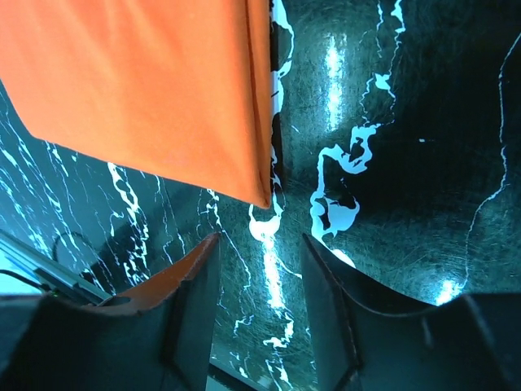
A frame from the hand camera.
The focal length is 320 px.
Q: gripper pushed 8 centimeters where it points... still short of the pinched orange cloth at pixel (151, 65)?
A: no
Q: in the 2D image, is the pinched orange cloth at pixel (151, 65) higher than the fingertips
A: Yes.
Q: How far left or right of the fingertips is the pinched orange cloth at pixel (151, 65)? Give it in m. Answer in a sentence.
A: The left-right offset of the pinched orange cloth at pixel (151, 65) with respect to the end effector is 0.050 meters to the left.
